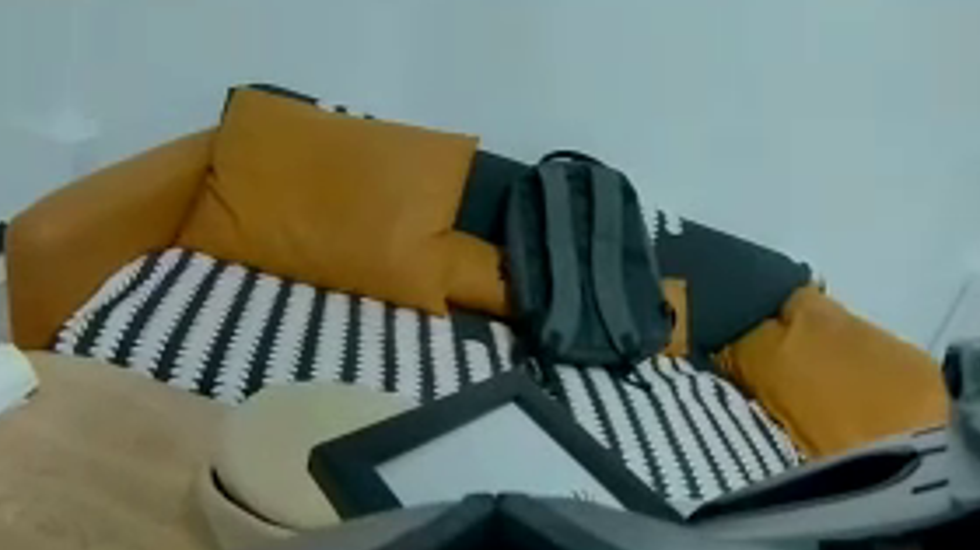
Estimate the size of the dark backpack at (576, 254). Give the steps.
Physical size ≈ 44.3 cm
Edges: (550, 154), (604, 361)
Size in the image = √((604 − 550)² + (361 − 154)²) = 214 px
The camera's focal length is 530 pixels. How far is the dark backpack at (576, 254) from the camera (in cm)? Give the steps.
Distance from the camera = focal length × physical size ÷ size in the image = 530 × 44.3 ÷ 214 = 109.7 cm
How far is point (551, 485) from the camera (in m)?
0.177
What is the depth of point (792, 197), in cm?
124.0
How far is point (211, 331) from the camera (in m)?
0.744
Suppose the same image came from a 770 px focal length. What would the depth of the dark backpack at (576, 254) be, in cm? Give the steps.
Distance from the camera = focal length × physical size ÷ size in the image = 770 × 44.3 ÷ 214 = 159.4 cm
